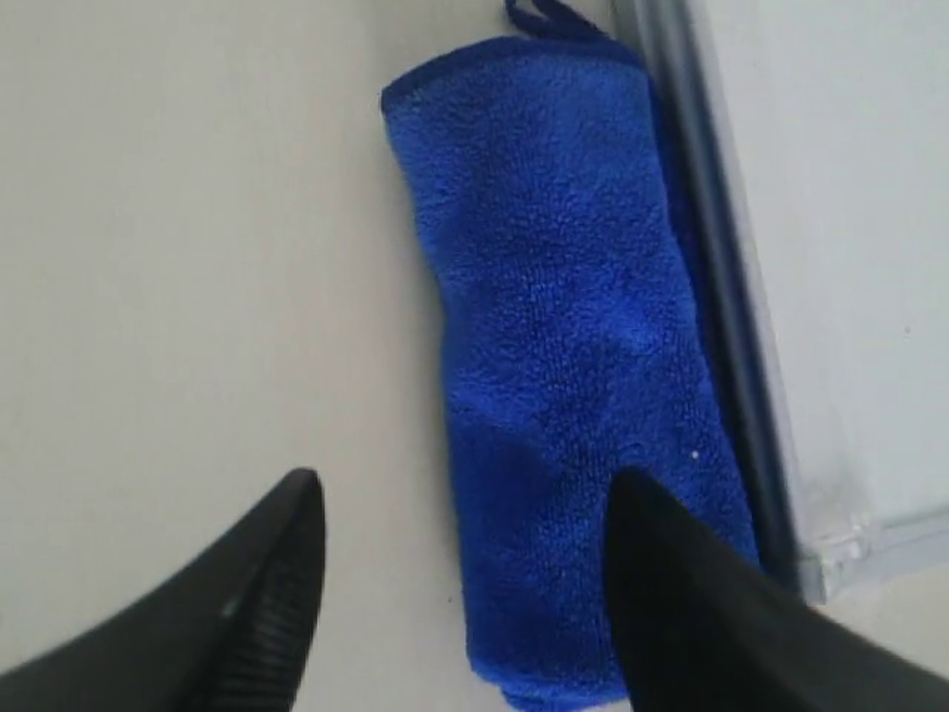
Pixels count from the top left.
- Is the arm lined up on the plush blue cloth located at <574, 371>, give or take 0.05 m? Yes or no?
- yes
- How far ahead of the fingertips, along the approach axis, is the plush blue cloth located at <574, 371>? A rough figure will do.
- 4 cm
